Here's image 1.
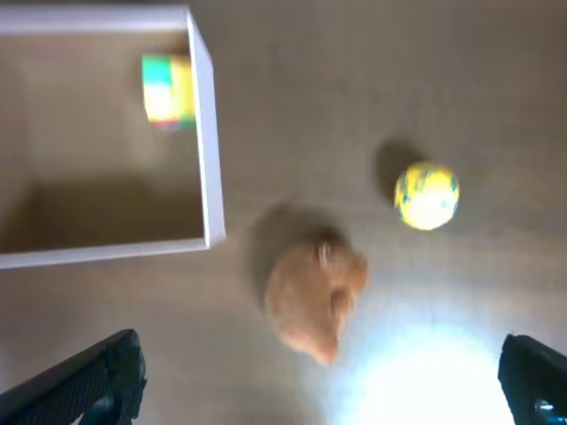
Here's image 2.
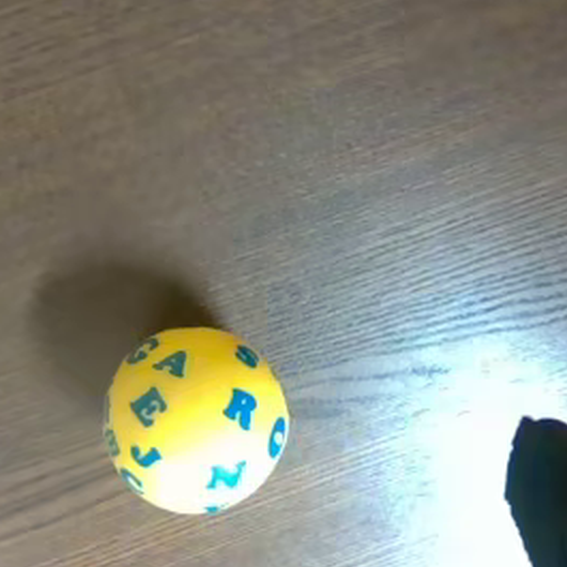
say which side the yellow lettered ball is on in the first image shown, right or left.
right
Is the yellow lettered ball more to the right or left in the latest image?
left
